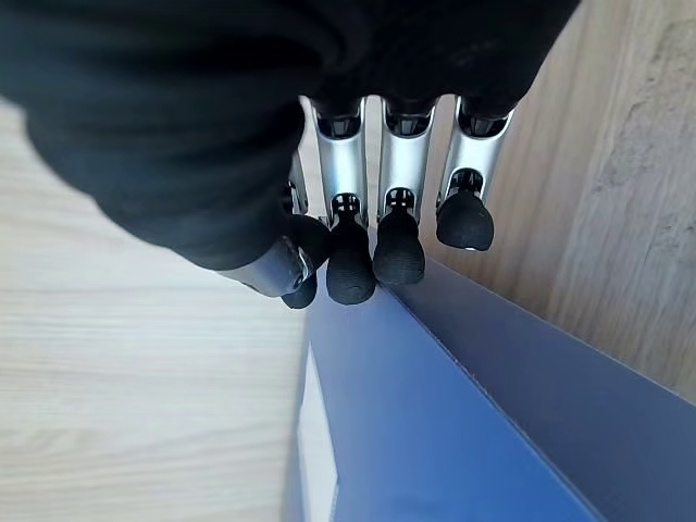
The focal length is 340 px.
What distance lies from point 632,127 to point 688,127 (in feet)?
0.136

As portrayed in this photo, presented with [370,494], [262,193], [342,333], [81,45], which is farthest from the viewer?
[342,333]

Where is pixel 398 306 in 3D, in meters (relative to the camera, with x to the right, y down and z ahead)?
(0.021, 0.010, 0.112)

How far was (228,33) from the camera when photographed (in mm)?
41

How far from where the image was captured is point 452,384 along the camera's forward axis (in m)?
0.076

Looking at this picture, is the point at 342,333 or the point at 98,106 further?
the point at 342,333

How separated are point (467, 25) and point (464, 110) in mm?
50

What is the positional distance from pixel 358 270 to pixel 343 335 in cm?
6.3

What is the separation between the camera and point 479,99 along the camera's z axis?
0.293 ft

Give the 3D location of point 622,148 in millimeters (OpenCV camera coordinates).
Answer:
(168, -74, 200)

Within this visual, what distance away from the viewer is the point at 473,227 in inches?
4.09

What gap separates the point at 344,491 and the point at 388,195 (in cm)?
10.5

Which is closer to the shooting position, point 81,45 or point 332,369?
point 81,45

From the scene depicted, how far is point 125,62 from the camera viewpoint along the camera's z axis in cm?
3.7

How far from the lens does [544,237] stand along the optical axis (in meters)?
0.205

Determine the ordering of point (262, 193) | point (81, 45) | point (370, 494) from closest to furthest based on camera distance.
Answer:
point (81, 45)
point (262, 193)
point (370, 494)

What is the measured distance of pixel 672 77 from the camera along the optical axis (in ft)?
0.629

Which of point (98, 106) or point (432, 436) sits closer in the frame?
point (98, 106)

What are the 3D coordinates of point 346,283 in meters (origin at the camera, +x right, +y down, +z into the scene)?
(0.004, 0.002, 0.103)

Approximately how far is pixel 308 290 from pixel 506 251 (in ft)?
0.465

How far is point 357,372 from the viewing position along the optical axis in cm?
13.3

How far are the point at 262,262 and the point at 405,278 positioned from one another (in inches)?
1.61

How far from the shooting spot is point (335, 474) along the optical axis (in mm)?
132
